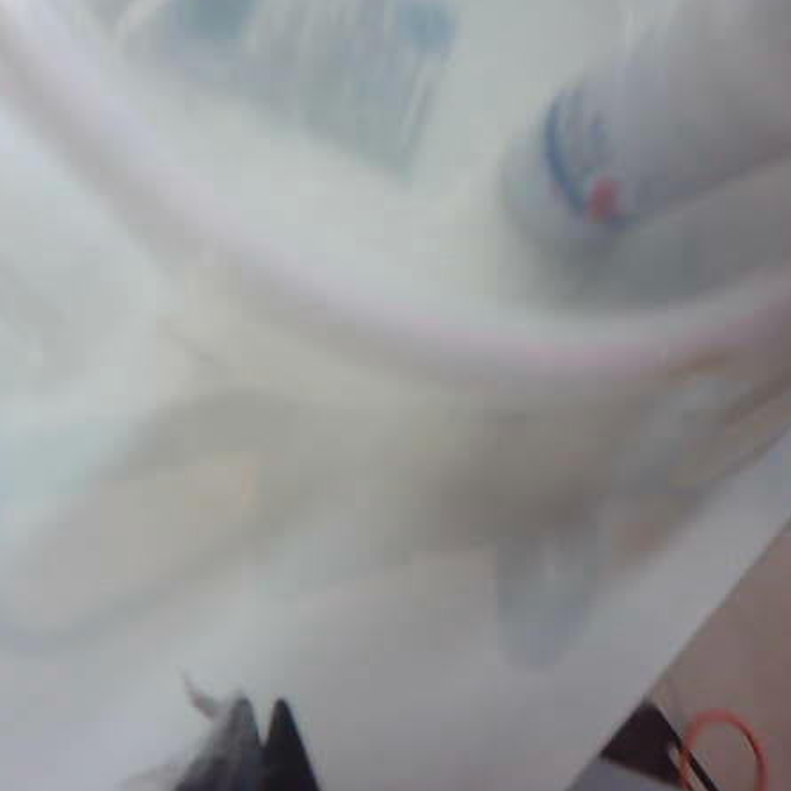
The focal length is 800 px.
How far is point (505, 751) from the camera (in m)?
0.179
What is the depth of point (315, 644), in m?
0.168
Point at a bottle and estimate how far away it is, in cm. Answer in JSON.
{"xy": [759, 70], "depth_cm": 11.8}
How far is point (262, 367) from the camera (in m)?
0.167
